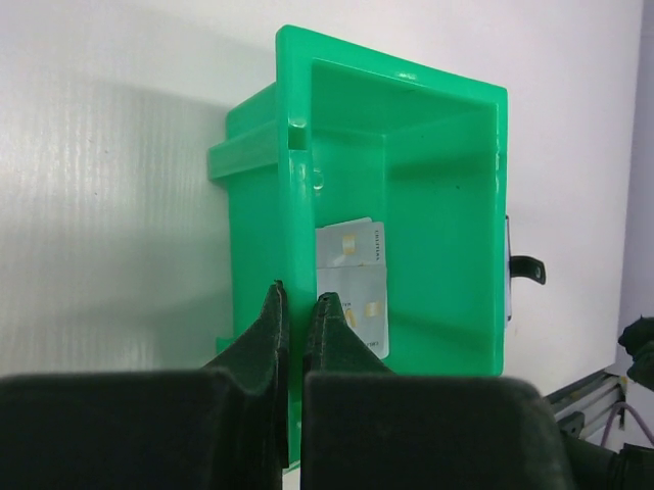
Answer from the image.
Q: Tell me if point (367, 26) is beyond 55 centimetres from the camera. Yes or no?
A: no
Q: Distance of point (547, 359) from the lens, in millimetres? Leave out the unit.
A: 461
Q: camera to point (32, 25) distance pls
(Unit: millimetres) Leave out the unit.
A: 141
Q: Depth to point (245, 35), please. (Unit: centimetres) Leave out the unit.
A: 19.4
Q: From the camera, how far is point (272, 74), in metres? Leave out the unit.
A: 0.205
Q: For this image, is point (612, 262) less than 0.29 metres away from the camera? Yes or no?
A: no
